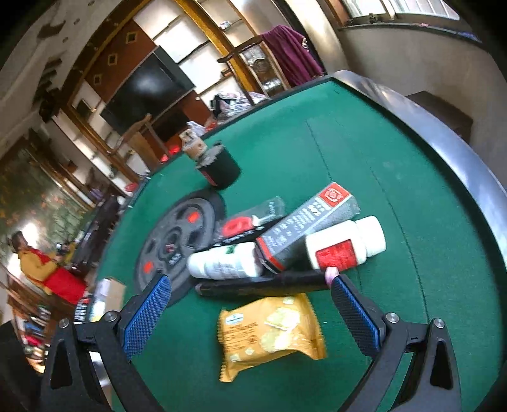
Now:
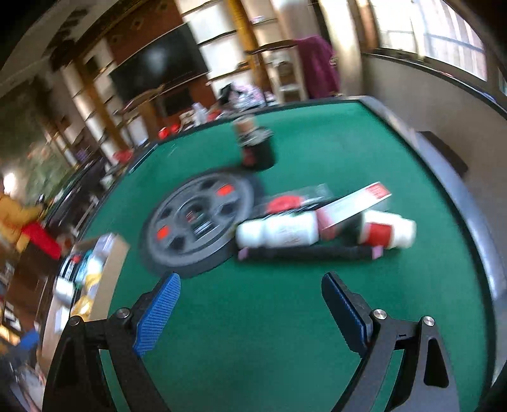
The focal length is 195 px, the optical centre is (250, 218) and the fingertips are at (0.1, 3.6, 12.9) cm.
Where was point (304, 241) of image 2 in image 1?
[246, 276]
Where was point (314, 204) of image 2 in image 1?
[266, 224]
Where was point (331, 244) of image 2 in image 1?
[281, 273]
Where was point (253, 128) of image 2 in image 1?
[204, 148]
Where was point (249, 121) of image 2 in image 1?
[198, 142]
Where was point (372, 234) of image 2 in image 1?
[322, 258]
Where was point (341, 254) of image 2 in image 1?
[291, 285]
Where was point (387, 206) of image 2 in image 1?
[357, 209]
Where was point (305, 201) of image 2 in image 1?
[257, 221]
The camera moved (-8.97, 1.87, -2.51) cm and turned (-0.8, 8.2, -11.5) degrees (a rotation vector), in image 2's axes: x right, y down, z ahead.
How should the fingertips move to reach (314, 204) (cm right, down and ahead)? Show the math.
Same point in image 1: (266, 224)
Lens distortion: small
Without the rotation = (266, 224) rotated by (0.8, -8.2, 11.5) degrees = (237, 222)
Shift in x = 237 - 314 = -77 px
Pixels from centre = 237 - 250 = -13 px
Depth = (focal length * move right - pixels from centre * move ahead) / shift = (195 * (-8.97) - (-13) * (-2.51)) / (-77) = (-1749.15 - 32.63) / (-77) = -1781.78 / (-77) = 23.1 cm
Right of the camera ≈ 8.0 cm
Down from the camera ≈ -1.8 cm
From the fingertips = (right, down, depth) - fingertips = (8.0, -1.8, 23.1) - (0.1, 3.6, 12.9) = (7.9, -5.4, 10.2) cm
Between the fingers? no
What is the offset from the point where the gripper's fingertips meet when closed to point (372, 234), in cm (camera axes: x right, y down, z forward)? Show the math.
Same point in image 1: (322, 258)
Lens distortion: too large to triangulate
Depth ≈ 15.8 cm
Right of the camera ≈ 11.6 cm
Down from the camera ≈ 1.5 cm
From the fingertips = (right, down, depth) - fingertips = (11.6, 1.5, 15.8) - (0.1, 3.6, 12.9) = (11.5, -2.1, 2.9) cm
Between the fingers? no
